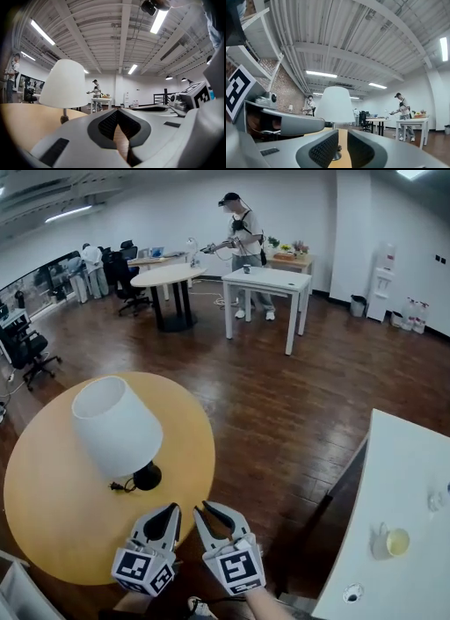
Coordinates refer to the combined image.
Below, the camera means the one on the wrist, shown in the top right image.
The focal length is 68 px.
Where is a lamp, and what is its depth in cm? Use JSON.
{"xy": [334, 106], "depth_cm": 28.9}
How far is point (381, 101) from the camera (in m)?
4.135
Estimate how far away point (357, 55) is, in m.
2.061
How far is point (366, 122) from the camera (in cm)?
303.0
